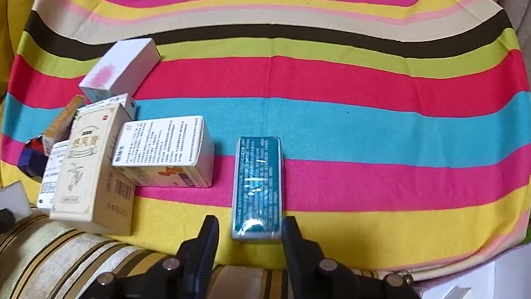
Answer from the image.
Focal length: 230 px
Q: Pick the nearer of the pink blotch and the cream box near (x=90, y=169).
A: cream box
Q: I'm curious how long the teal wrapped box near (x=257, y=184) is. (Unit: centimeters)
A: 6.7
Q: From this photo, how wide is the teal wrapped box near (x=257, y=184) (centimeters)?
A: 2.9
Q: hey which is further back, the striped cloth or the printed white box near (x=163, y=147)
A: striped cloth
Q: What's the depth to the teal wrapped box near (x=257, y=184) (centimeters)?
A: 13.8
